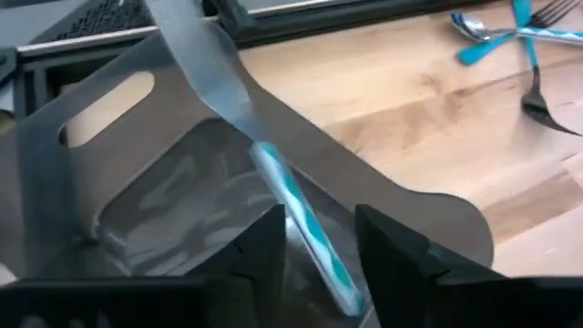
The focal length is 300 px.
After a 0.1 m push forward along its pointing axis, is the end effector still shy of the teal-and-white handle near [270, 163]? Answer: no
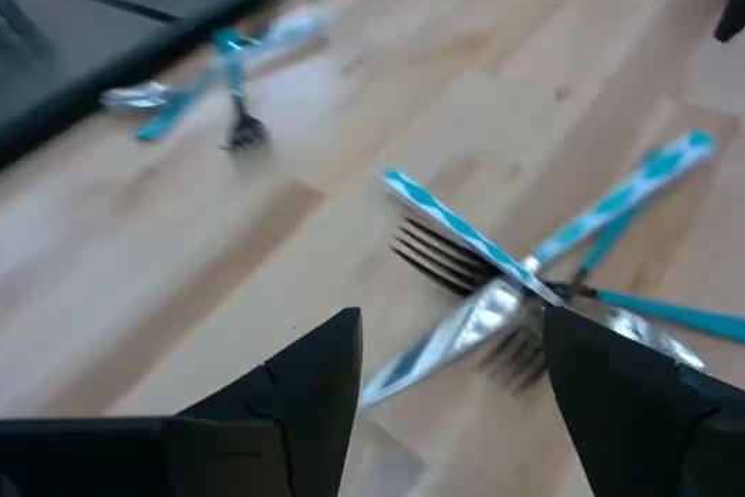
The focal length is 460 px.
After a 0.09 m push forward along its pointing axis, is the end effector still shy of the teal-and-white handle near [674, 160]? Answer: yes
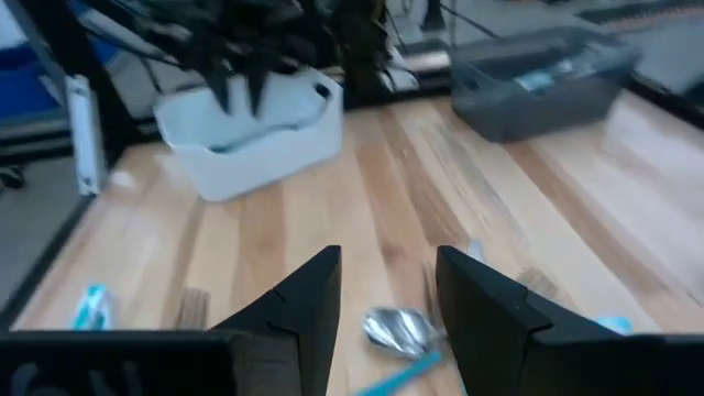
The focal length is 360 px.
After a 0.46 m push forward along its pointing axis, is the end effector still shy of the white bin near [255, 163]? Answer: no
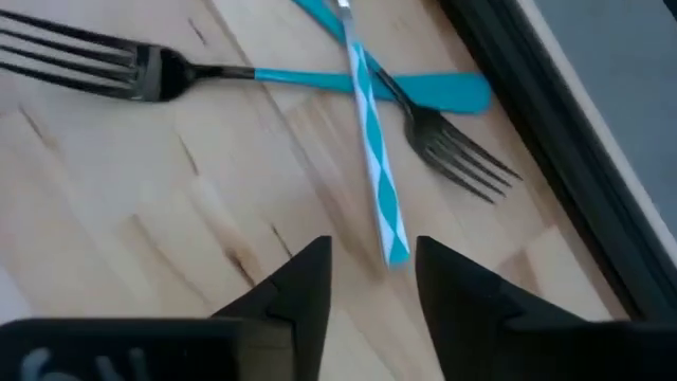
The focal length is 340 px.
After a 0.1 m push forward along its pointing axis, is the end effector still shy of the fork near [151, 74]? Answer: no
